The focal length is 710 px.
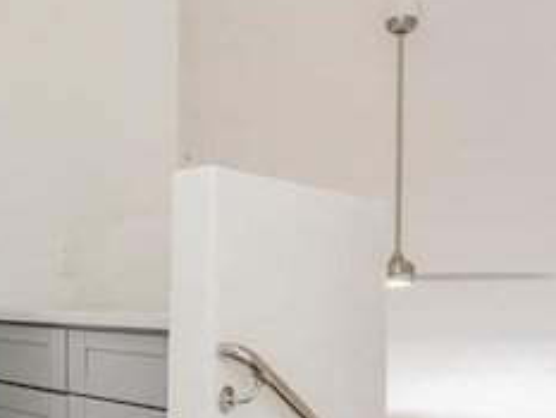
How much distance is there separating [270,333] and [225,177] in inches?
14.9

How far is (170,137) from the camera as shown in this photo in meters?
3.28

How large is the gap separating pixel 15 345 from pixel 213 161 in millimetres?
1561

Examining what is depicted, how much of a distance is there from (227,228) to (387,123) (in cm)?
188

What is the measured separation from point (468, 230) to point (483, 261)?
0.45 feet

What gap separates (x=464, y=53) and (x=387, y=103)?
0.35 meters

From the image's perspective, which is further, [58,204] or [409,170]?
[409,170]

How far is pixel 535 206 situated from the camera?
10.2ft

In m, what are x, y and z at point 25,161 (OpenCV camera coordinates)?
(-0.93, -0.18, 2.50)

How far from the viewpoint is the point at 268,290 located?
5.46 ft

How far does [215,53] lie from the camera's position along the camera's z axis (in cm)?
352

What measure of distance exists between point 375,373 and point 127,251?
1.09 meters

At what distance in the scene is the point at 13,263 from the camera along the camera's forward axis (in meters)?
2.42

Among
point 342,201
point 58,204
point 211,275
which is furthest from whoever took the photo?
point 58,204

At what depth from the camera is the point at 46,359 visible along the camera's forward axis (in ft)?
6.92

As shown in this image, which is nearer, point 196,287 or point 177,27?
point 196,287

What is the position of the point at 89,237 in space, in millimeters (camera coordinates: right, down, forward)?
(-741, 112, 2712)

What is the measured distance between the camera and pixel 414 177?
10.7ft

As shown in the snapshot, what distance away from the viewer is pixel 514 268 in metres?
3.11

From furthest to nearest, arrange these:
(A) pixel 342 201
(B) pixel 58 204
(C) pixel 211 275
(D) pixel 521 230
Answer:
(D) pixel 521 230, (B) pixel 58 204, (A) pixel 342 201, (C) pixel 211 275

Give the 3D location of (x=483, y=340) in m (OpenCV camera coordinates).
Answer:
(0.80, 0.55, 3.13)

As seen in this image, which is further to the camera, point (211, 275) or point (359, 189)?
point (359, 189)

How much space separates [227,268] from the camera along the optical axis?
1553 mm
